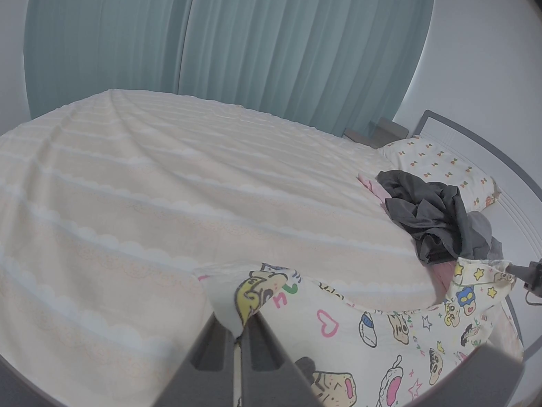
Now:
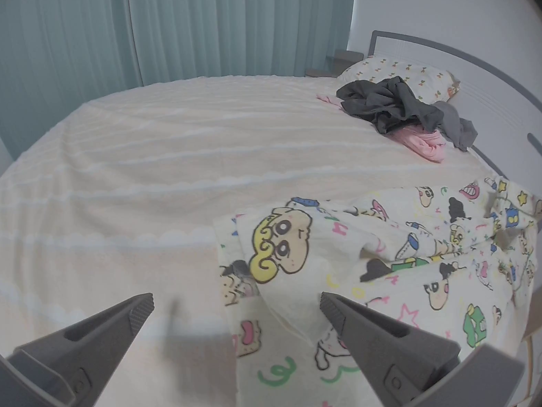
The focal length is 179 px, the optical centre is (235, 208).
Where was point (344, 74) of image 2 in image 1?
[385, 148]
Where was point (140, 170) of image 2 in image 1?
[87, 263]
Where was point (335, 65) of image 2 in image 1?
[376, 133]
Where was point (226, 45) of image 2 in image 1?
[274, 79]
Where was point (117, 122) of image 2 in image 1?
[113, 138]
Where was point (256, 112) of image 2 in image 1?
[284, 191]
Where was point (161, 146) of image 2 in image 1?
[133, 221]
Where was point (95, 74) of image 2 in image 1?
[134, 63]
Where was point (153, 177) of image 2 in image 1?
[96, 293]
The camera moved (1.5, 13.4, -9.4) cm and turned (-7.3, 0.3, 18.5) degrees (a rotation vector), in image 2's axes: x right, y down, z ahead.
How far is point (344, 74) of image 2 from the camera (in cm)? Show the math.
Same point in image 1: (385, 148)
Lens distortion: too large to triangulate
Depth by eye ≈ 86.4 cm
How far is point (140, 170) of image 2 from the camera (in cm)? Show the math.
Same point in image 1: (87, 263)
Lens distortion: too large to triangulate
Depth by eye ≈ 24.1 cm
